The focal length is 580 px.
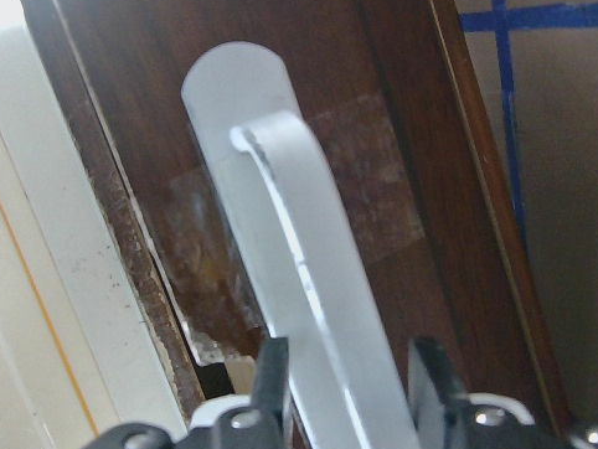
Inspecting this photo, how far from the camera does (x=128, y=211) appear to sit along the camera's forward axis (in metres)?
0.265

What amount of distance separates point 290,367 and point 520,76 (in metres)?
0.199

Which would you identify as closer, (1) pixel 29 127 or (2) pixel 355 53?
(1) pixel 29 127

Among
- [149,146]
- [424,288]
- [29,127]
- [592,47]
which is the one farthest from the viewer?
[424,288]

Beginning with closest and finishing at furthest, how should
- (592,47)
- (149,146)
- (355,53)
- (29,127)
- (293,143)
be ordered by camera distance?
(293,143), (149,146), (592,47), (29,127), (355,53)

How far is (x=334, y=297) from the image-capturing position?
133 millimetres

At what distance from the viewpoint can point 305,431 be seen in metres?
0.164

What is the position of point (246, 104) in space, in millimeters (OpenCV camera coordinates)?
(-13, -30, 145)

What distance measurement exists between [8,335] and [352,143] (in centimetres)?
18.3

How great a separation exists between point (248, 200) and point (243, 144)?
0.015 m

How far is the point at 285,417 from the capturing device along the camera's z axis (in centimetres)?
12.3

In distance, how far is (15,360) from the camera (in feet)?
0.870

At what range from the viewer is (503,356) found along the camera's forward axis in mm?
326

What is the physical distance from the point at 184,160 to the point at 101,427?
17.6 centimetres

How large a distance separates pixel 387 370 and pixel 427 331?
7.02 inches

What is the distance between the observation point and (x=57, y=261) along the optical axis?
0.873ft

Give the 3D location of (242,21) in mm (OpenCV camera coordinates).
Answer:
(-16, -56, 160)

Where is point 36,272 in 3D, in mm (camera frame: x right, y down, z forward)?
(-119, 22, 264)

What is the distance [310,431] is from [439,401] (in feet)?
0.170

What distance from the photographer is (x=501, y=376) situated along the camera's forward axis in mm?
327

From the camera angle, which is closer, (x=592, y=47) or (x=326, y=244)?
(x=326, y=244)

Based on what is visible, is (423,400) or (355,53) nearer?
(423,400)

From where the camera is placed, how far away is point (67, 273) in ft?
0.878
